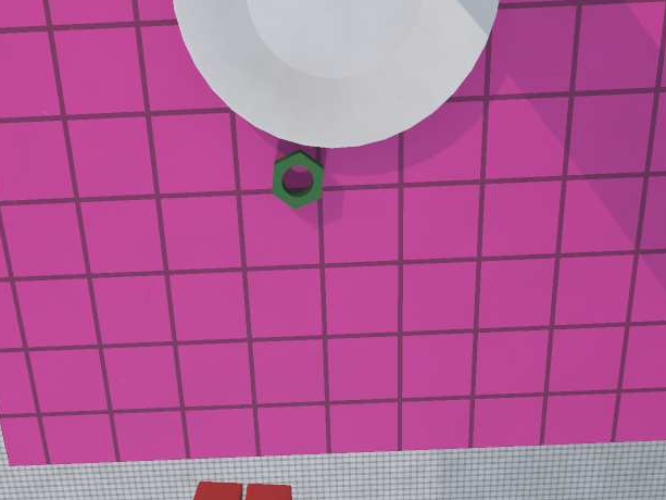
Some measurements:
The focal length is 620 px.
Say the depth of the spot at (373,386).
Roughly 46.3 centimetres
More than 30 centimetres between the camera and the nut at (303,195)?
Yes
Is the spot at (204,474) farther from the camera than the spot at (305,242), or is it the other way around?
The spot at (204,474)
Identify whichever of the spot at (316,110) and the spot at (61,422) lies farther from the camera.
The spot at (61,422)
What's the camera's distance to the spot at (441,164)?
Roughly 41.6 centimetres
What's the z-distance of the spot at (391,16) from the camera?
Roughly 38.2 centimetres
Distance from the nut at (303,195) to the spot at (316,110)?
Roughly 5.4 centimetres
